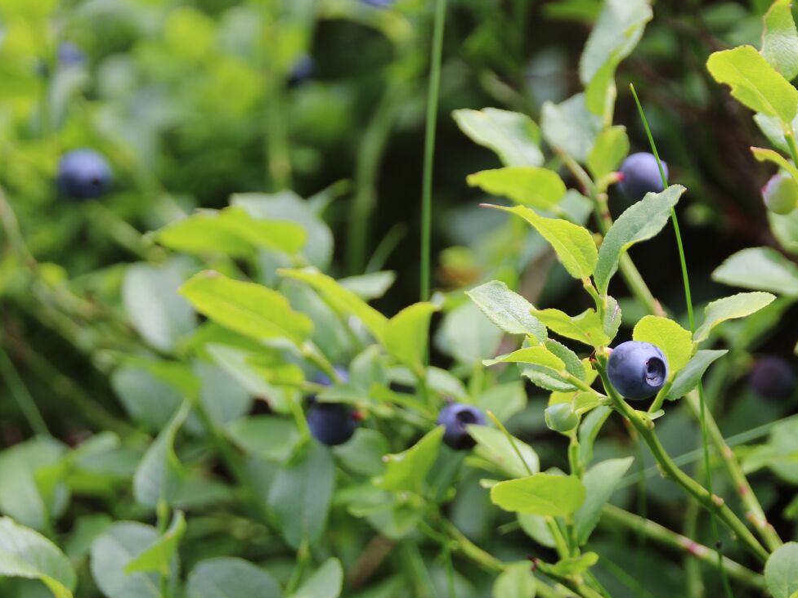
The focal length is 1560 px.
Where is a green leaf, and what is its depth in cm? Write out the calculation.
Pixel: (231, 234)
Opposite edges: (155, 232), (307, 236)
Apparent span = √((307 − 155)² + (236 − 232)²) = 152 px
True span ≈ 2.0 cm
Distance = focal length × true span / apparent span = 1560 × 2.0 / 152 = 20.5 cm
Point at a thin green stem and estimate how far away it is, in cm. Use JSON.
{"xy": [434, 79], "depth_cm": 21.3}
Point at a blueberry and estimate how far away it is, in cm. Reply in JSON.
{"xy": [332, 417], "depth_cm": 20.1}
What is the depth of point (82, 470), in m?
0.231
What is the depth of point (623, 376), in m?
0.166
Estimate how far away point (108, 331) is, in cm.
26.7
